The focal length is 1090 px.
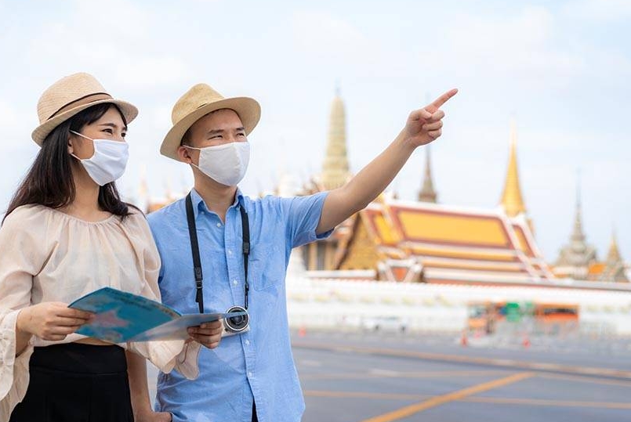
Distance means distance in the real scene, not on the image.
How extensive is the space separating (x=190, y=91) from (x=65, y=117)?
0.46 m

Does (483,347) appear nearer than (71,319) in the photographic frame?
No

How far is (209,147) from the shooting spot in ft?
11.4

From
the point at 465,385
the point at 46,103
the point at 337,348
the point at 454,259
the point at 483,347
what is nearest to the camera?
the point at 46,103

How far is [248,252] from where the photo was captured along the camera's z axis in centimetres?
334

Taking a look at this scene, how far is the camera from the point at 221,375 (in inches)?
126

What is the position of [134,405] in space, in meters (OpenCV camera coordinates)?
(-0.55, 0.59, 3.27)

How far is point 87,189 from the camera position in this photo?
3.17 meters

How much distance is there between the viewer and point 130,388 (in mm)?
3226

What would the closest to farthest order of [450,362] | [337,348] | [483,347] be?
[450,362], [337,348], [483,347]

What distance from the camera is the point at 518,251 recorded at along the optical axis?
197 feet

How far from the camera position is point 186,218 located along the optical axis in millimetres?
3378

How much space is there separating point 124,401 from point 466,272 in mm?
55191

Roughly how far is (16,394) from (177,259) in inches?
26.7

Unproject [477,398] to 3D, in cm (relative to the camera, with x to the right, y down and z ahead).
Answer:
(187, 216, 1262)

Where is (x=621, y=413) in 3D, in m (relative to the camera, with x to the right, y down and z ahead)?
(3.11, 2.07, 11.16)

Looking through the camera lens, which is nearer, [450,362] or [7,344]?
[7,344]

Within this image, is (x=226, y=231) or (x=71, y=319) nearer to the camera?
(x=71, y=319)

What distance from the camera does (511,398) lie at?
496 inches

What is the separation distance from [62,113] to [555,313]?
171ft

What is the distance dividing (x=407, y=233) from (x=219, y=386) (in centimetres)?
5404

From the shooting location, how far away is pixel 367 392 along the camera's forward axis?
42.6 feet

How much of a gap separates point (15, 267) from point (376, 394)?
33.3 feet
